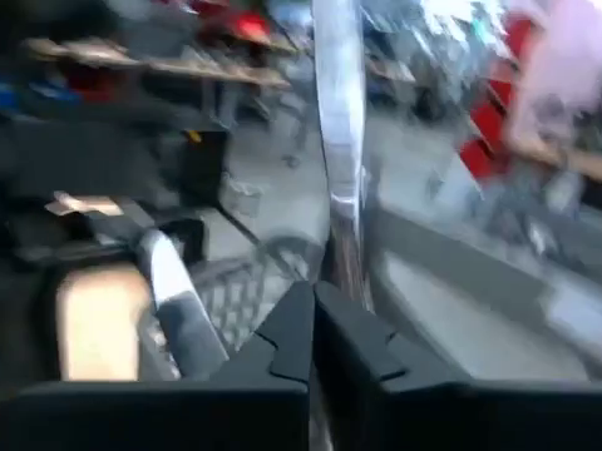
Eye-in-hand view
Depth reading at the point at column 418, row 167 (meters)? Just the number.
Answer:
4.5
Depth reading at the point at column 300, row 155 (meters)? Just the number.
Answer:
3.8
Depth reading at the point at column 183, row 158 (meters)? Just the number.
Answer:
2.2
Depth reading at the point at column 450, row 62 (meters)? Just the number.
Answer:
4.9
